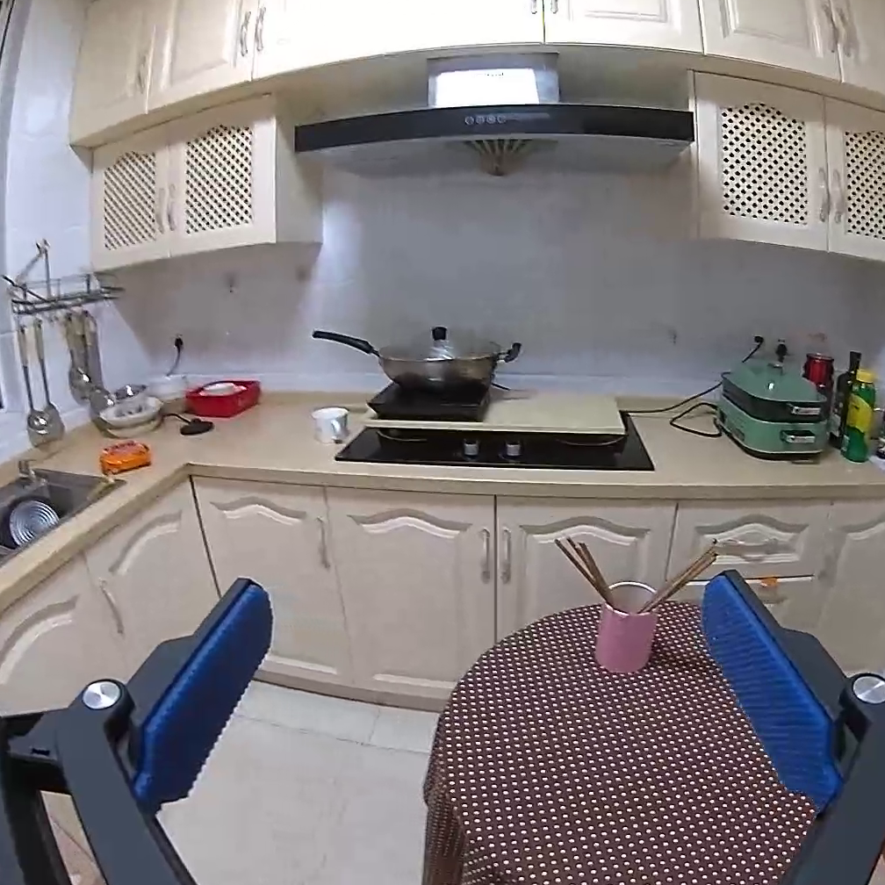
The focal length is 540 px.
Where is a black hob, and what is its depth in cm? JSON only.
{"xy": [377, 445], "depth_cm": 136.9}
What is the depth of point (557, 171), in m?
1.475
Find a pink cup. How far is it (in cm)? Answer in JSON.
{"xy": [626, 631], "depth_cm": 67.2}
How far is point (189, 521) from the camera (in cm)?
125.7
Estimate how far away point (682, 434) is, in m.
1.409
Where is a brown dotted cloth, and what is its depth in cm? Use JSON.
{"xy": [616, 822], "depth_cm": 45.4}
